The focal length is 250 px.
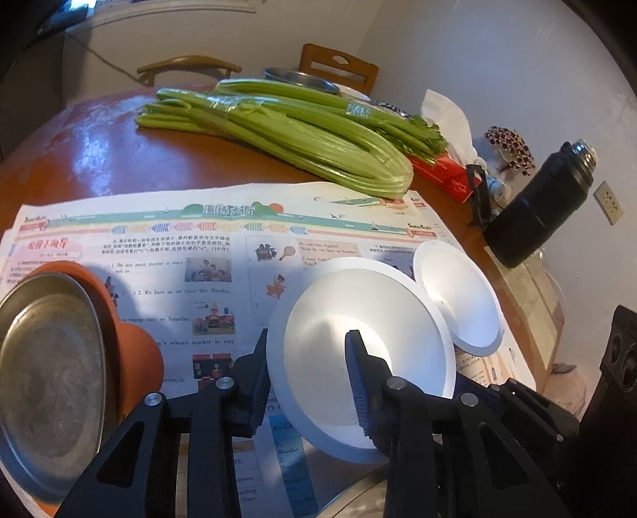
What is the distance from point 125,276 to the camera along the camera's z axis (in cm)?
14.0

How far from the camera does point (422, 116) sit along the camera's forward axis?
1.168 feet

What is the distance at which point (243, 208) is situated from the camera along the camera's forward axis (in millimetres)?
211

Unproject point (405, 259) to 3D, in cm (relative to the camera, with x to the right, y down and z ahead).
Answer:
(9.6, -1.3, 24.8)

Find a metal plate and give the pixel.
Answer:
(52, 379)

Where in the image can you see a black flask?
[538,207]

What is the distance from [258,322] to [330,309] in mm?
49

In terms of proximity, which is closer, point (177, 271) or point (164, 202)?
point (177, 271)

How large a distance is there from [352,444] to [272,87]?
45.0cm

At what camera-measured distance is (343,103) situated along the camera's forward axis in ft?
1.009

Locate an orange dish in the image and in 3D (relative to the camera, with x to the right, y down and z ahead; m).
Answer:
(135,359), at (-0.089, 0.043, 0.093)

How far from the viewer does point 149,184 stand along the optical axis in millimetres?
195

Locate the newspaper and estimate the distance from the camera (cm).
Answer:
(223, 255), 17.8 cm

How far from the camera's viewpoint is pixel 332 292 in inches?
5.83

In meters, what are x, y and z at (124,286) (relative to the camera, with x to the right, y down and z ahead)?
(-0.135, 0.010, 0.136)

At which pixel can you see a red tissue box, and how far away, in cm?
(442,175), 38.7 cm

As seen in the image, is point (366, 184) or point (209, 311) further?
point (366, 184)

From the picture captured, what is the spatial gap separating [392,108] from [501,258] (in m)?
0.465

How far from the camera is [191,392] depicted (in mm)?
120

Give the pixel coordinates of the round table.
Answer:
(100,159)

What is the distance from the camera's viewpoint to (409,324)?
0.147 metres

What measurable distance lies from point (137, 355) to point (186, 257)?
0.089 metres
